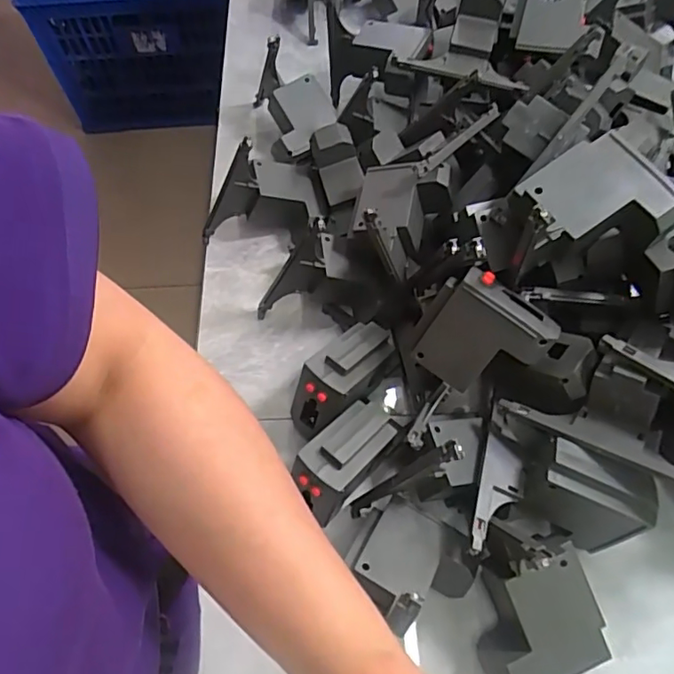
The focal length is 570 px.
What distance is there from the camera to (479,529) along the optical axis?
1.254 feet

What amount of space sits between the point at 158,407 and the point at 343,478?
178mm

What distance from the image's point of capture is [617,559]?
44.5 cm

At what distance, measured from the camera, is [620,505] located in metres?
0.386

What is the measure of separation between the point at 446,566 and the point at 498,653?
0.195 feet

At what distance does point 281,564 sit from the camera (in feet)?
0.846

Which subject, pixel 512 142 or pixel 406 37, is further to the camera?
pixel 406 37

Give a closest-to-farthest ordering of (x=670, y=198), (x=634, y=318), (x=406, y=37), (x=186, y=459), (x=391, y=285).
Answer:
(x=186, y=459) < (x=670, y=198) < (x=634, y=318) < (x=391, y=285) < (x=406, y=37)

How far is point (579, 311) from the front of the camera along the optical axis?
0.432m

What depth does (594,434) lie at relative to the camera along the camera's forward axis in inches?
15.54

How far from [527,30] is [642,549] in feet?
1.513

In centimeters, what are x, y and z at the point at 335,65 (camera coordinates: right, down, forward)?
(-0.3, -30.3, 62.1)

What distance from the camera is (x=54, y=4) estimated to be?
1.525 metres

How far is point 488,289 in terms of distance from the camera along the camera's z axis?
1.297ft

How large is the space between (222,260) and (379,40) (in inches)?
11.55

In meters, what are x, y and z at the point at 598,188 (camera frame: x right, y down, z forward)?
(0.171, -0.098, 0.379)

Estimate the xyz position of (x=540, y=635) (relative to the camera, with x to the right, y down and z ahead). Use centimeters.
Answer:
(13.0, 19.1, 38.0)

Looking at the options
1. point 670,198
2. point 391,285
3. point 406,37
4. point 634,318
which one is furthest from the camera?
point 406,37

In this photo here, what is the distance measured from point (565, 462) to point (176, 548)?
252 mm

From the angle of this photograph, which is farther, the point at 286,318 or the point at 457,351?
the point at 286,318

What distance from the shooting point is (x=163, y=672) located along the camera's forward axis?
31.4 cm

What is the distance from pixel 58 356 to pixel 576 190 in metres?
0.333

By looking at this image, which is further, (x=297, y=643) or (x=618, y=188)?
(x=618, y=188)
